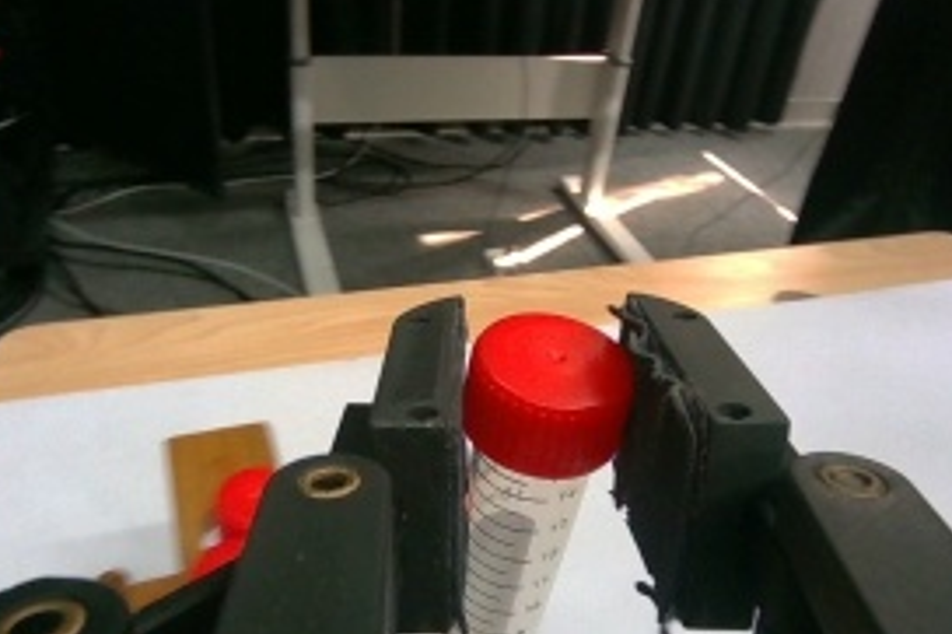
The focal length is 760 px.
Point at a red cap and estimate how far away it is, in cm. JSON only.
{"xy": [547, 394], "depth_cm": 8.6}
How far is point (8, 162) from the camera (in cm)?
147.5
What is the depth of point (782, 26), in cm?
241.1
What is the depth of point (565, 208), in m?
2.002
